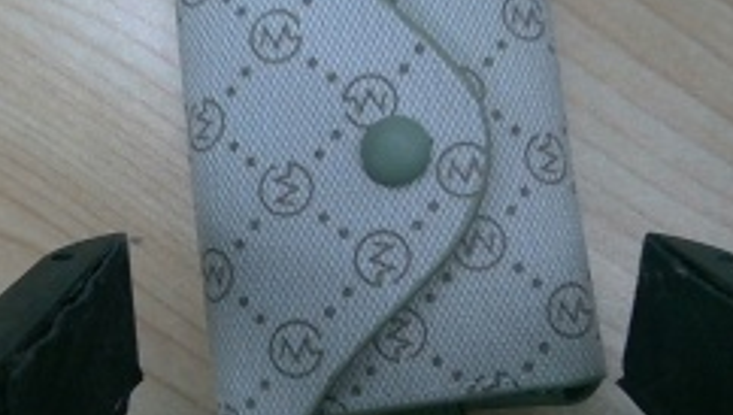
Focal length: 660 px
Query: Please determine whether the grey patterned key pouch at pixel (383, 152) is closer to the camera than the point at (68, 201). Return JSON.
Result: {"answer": true}
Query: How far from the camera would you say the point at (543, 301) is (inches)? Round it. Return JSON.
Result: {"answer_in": 4}
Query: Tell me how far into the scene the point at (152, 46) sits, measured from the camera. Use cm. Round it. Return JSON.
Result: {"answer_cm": 13}
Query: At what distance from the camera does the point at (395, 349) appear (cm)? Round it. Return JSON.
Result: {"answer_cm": 10}
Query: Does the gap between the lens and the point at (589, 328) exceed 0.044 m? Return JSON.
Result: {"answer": true}
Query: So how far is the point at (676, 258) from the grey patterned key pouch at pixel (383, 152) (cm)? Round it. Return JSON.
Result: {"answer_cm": 4}
